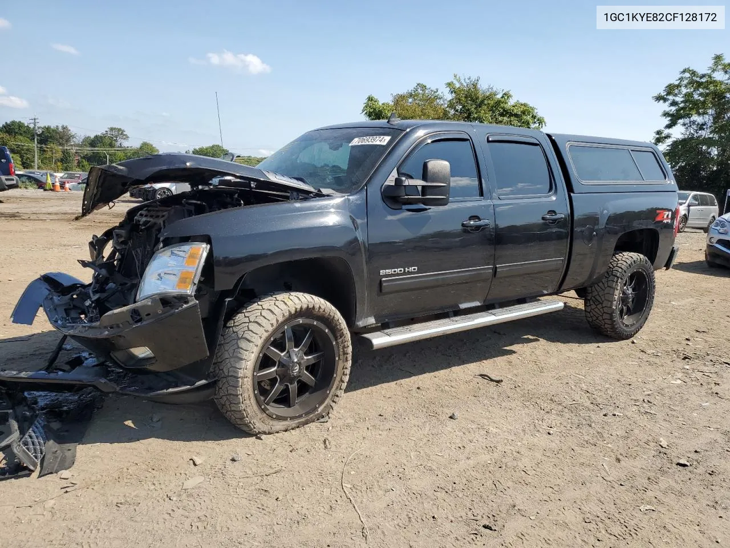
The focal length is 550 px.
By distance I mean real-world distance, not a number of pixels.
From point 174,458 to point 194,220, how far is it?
1353 millimetres

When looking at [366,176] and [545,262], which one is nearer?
[366,176]

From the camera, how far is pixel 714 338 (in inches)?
234

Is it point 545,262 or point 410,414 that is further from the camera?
point 545,262

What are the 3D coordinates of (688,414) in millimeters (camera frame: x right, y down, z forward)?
(2358, 1024, 4023)

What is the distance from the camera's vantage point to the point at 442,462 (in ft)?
10.6

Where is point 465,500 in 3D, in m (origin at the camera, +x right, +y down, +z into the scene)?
(0.52, 1.17, 2.85)

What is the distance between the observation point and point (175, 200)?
3846 mm

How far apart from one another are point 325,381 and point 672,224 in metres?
4.56

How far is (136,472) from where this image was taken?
117 inches

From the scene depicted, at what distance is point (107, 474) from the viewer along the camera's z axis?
9.64 feet

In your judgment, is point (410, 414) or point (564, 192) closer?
point (410, 414)

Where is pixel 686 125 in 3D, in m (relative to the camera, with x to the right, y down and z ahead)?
(19.84, -9.17, 34.09)

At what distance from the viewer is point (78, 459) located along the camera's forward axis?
305cm

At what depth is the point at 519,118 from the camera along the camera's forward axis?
66.5ft

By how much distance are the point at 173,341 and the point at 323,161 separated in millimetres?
1952

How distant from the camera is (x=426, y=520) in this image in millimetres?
2672

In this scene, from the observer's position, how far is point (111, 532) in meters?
2.48

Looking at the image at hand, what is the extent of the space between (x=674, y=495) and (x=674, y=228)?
3.97 m

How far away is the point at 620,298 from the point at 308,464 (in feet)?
13.1

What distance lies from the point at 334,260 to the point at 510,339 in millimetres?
2805

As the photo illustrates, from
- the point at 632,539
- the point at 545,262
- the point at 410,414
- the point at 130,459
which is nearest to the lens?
the point at 632,539

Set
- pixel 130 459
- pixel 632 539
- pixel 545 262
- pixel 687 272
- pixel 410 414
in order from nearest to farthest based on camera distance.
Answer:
pixel 632 539, pixel 130 459, pixel 410 414, pixel 545 262, pixel 687 272
